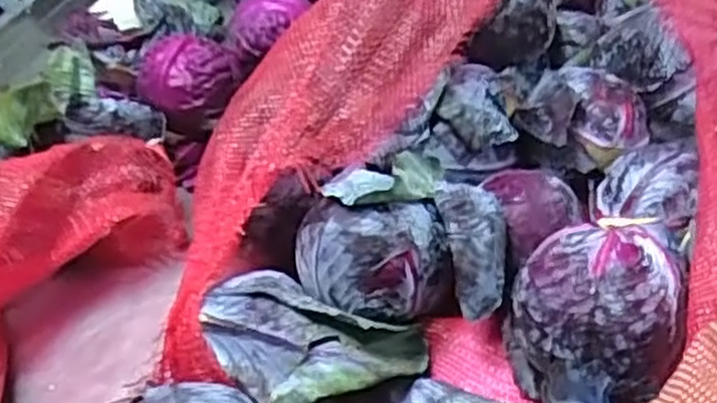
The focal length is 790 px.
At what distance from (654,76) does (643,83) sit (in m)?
0.013

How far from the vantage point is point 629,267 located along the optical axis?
572mm

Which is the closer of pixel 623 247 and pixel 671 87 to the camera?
pixel 623 247

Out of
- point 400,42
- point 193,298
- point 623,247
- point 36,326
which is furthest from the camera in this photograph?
point 36,326

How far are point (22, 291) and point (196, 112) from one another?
0.261 meters

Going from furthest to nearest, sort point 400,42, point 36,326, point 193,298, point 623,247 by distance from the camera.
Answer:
point 36,326, point 400,42, point 193,298, point 623,247

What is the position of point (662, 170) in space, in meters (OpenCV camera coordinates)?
(0.266, -0.027, 0.663)

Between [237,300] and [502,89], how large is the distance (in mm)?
324

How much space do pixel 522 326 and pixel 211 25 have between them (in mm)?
700

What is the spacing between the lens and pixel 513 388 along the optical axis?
660 mm

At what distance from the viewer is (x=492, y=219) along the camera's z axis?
0.661 m

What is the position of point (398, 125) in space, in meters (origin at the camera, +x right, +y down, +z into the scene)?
(0.038, -0.071, 0.738)

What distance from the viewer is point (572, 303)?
573mm

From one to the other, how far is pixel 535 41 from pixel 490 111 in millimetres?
99

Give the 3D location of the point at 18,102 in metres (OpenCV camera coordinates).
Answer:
(-0.337, -0.100, 0.844)

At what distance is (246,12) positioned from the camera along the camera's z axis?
0.990 m

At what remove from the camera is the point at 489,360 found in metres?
0.677

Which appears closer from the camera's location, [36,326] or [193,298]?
[193,298]

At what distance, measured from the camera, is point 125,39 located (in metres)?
1.198

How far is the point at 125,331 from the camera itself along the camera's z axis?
2.663ft

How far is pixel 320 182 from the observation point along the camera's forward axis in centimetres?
70.5

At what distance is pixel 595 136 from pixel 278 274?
32.1 cm
